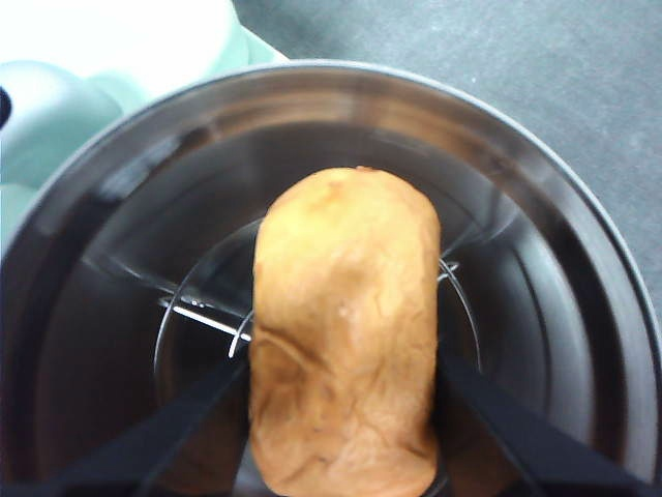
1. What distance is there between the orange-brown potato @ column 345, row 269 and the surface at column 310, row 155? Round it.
0.04 metres.
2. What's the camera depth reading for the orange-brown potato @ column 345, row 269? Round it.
0.10 metres.
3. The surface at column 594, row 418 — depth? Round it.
0.11 metres.
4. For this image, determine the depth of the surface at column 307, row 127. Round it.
0.12 metres.
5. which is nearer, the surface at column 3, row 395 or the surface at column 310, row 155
The surface at column 3, row 395.
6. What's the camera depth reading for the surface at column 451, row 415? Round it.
0.10 metres.
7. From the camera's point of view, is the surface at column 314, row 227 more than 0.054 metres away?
Yes.
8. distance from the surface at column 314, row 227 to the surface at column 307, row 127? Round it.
0.03 metres.
